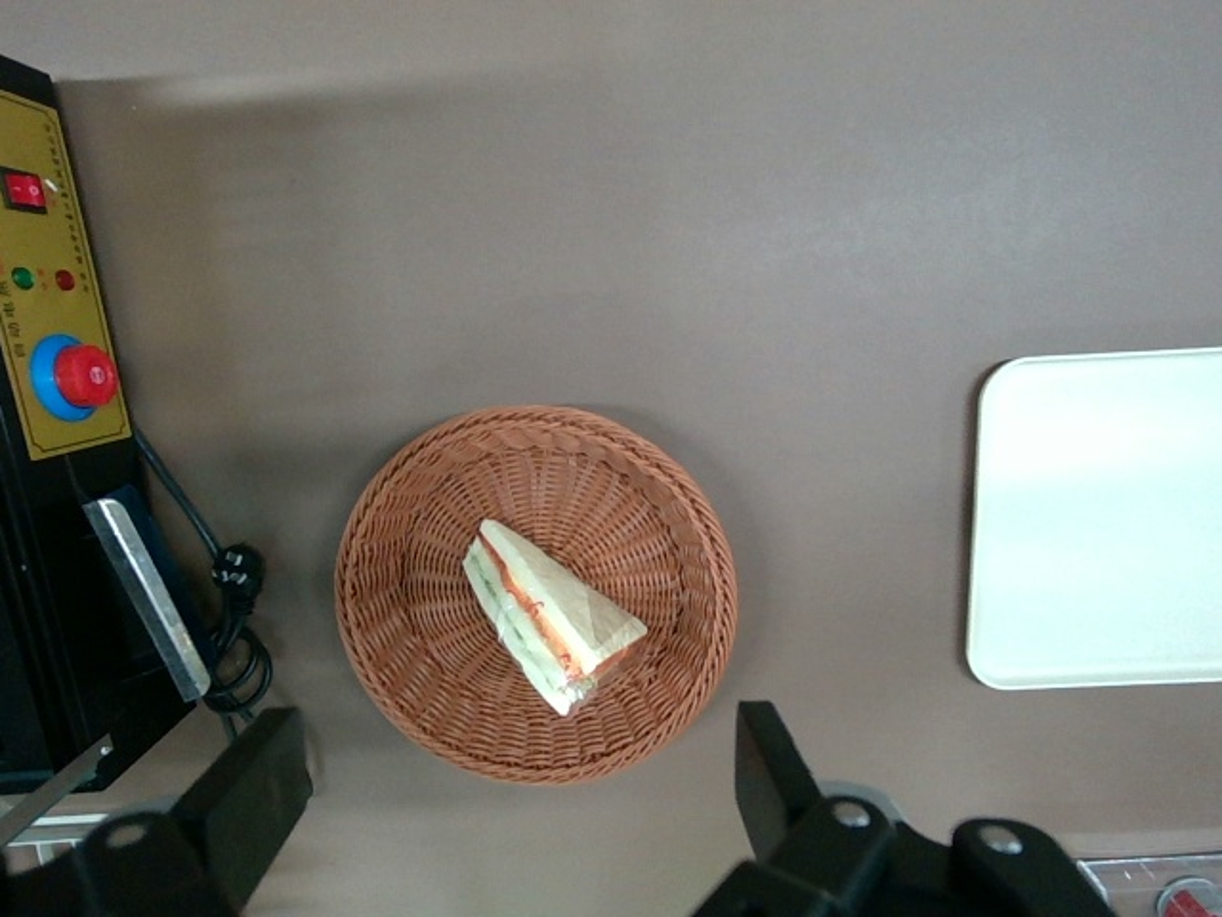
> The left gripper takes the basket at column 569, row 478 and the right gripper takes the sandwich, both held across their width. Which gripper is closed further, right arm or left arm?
Right arm
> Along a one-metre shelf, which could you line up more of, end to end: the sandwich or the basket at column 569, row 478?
The sandwich
